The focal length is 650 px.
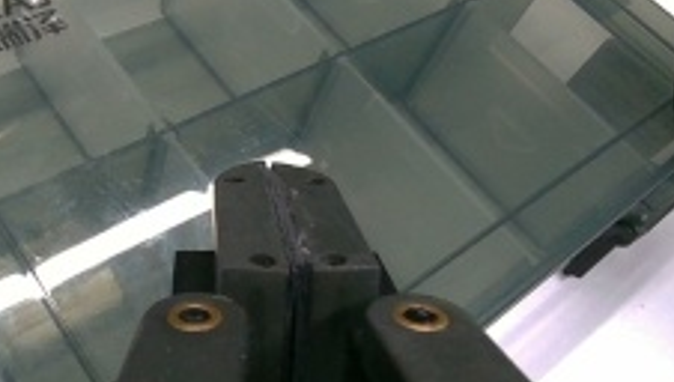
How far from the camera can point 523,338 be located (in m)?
0.180

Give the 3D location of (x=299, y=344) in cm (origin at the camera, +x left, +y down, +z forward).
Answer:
(0.5, 2.0, 8.2)

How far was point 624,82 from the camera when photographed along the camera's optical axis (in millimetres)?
194

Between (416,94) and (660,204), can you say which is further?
(416,94)

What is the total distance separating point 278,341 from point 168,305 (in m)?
0.016

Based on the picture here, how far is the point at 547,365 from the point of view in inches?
6.98

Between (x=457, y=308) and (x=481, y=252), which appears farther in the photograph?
(x=481, y=252)

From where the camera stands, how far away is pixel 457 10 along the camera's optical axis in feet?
0.595

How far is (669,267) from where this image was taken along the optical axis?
0.215 metres

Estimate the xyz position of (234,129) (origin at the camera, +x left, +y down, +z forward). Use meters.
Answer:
(0.023, -0.013, 0.141)

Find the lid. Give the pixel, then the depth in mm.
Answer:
(192,88), 183 mm

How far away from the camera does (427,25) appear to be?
176mm

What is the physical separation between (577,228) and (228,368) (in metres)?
0.112

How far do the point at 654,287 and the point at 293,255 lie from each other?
0.158 meters

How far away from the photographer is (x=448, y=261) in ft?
0.469

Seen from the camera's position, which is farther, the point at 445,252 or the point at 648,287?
the point at 648,287

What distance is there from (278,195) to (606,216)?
9.0 cm

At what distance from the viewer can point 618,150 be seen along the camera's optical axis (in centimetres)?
17.0
